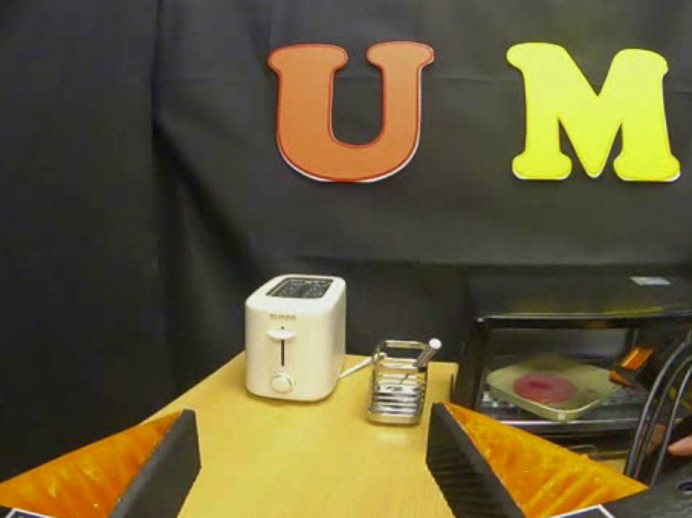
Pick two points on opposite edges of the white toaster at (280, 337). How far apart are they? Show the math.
Real size ≈ 13.0 cm
Edges: (245, 337), (344, 337)
Apparent size = 344 − 245 = 99 px
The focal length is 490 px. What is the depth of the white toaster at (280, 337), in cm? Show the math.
Distance = focal length × real size ÷ apparent size = 490 × 13.0 ÷ 99 = 64.3 cm
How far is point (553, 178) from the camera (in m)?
0.806
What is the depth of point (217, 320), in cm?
97.7
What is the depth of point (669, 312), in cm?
38.8
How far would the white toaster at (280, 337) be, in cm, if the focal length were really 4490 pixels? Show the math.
Distance = focal length × real size ÷ apparent size = 4490 × 13.0 ÷ 99 = 589.6 cm
